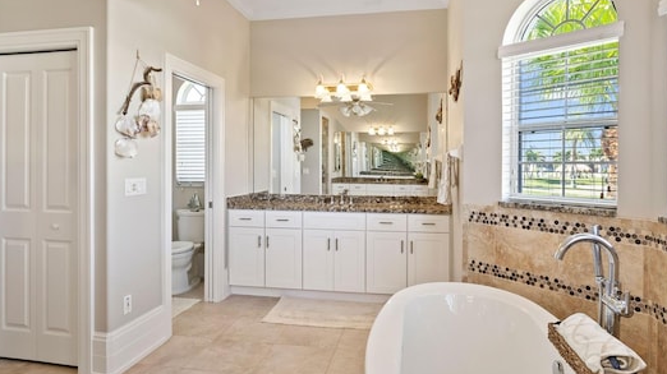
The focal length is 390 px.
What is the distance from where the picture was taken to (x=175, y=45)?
112 inches

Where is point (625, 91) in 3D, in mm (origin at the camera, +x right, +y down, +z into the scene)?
(1454, -478, 1932)

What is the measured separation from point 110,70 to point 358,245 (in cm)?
235

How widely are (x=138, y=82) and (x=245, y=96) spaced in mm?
1642

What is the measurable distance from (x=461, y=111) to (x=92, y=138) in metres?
2.29

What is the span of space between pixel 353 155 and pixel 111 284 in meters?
2.50

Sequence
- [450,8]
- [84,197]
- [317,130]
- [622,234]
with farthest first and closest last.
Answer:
[317,130]
[450,8]
[84,197]
[622,234]

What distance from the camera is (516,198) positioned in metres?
2.44

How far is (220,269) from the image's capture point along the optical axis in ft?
12.1

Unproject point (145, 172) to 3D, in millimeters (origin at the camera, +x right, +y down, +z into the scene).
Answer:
(-1238, -94, 2573)

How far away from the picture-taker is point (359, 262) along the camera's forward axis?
3574 millimetres

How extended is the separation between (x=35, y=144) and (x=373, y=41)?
9.65ft

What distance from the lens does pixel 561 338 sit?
1.62m

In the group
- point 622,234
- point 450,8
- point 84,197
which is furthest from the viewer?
point 450,8

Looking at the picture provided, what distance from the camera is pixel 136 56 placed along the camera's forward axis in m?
2.46

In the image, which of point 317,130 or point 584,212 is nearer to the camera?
point 584,212

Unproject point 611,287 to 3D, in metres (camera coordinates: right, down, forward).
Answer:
(1.16, 0.42, 1.64)

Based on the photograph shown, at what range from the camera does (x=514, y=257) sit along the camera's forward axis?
91.8 inches

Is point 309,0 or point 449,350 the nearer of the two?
point 449,350

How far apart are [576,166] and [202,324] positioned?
2.84 m

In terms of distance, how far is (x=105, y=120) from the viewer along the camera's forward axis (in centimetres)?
228

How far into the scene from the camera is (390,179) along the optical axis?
4.01m
